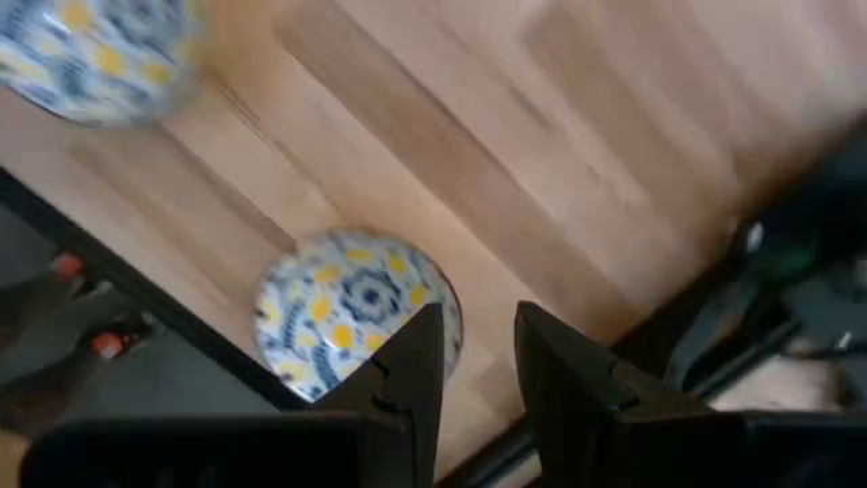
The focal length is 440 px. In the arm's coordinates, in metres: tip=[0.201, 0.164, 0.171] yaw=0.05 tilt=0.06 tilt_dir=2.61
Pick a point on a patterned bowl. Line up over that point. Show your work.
Patterned bowl: at (344, 290)
Where the gripper would land: (469, 184)
Offset right in the image ≈ -0.074 m
Offset up in the image ≈ -0.057 m
Image right, in the arm's axes = (cos(yaw), sin(yaw)) = (cos(0.05), sin(0.05)) = (0.999, 0.050)
Image up, in the arm's axes = (-sin(yaw), cos(yaw)) = (-0.050, 0.999)
Move = offset right × image right + offset up × image up = -0.074 × (0.999, 0.050) + (-0.057) × (-0.050, 0.999) = (-0.071, -0.061) m
Goal = tip + move = (0.201, 0.164) + (-0.071, -0.061) = (0.130, 0.103) m
Length of the move = √((-0.071)² + (-0.061)²) = 0.094 m
Lined up before the move (within 0.02 m)? 0.094 ≥ 0.02, so no
